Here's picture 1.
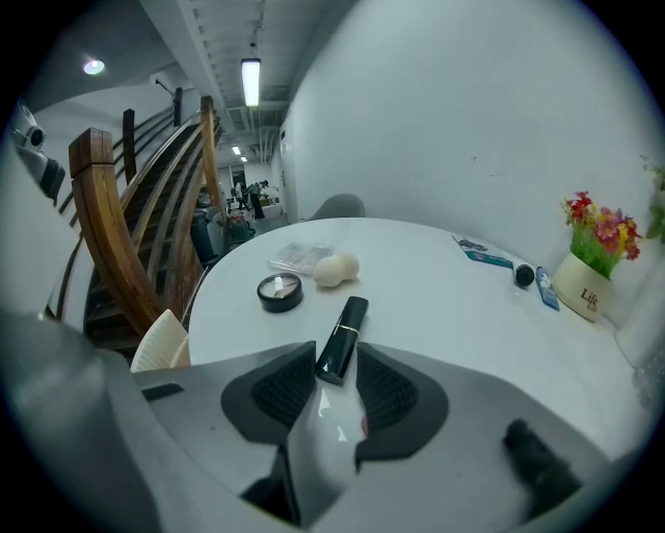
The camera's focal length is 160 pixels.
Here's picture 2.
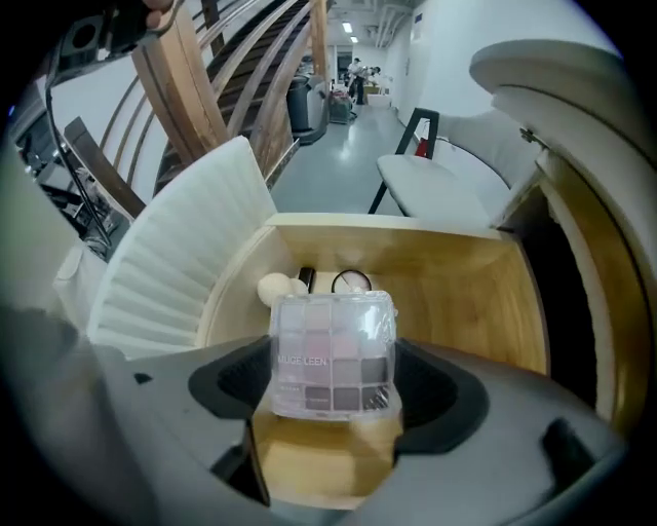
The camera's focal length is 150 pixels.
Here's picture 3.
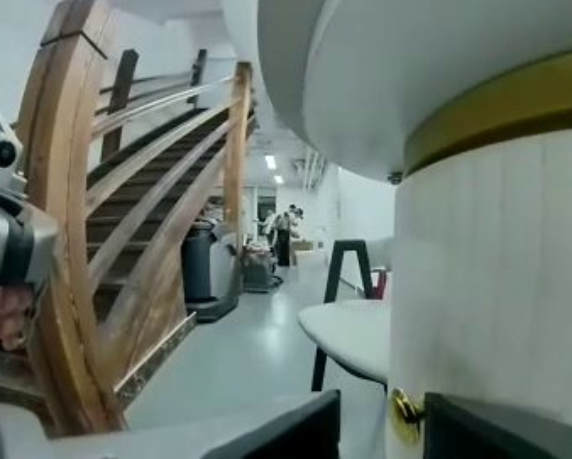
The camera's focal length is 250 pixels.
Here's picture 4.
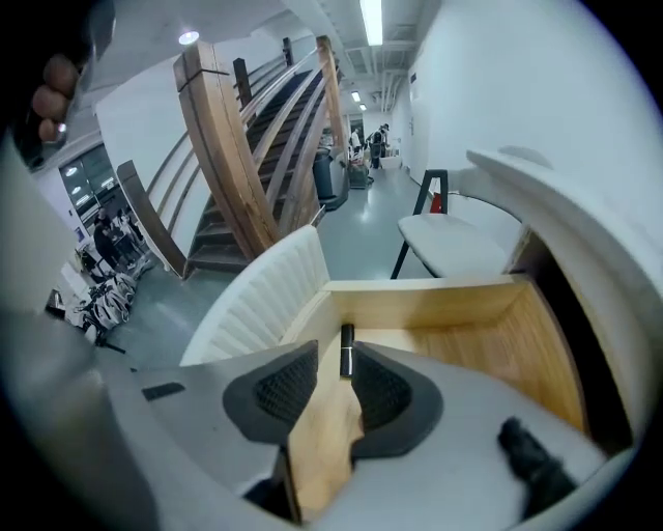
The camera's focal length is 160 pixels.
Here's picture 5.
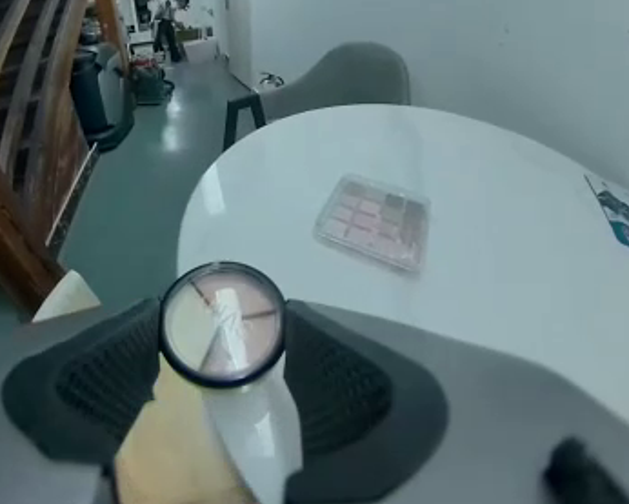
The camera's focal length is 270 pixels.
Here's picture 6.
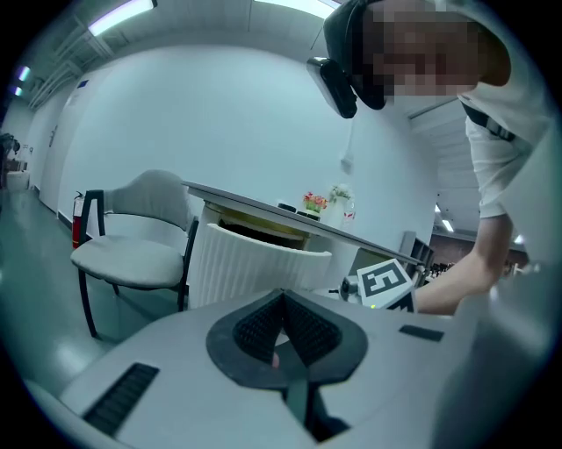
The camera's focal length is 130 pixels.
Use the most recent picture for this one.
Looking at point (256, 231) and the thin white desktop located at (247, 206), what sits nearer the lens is the thin white desktop located at (247, 206).
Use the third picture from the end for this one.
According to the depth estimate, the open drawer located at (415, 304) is 177 mm from the camera.
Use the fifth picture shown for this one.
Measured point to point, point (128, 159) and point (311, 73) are 1431 mm apart.
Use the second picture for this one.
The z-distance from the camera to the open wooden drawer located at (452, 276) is 189 mm.
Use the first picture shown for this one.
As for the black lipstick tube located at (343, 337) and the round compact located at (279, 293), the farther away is the round compact.
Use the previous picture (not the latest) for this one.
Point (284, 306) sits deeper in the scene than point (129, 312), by 27 mm.
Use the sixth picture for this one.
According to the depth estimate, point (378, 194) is 1031 mm from the camera.
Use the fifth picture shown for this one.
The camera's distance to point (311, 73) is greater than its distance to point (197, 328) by 646 mm.
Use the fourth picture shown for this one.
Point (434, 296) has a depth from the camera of 163 mm.
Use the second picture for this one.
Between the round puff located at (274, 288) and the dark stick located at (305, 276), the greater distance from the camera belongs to the dark stick.
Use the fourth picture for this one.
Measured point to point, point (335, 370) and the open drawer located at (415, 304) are 144 mm apart.
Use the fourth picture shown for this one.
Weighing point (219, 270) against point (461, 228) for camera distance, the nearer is point (461, 228).
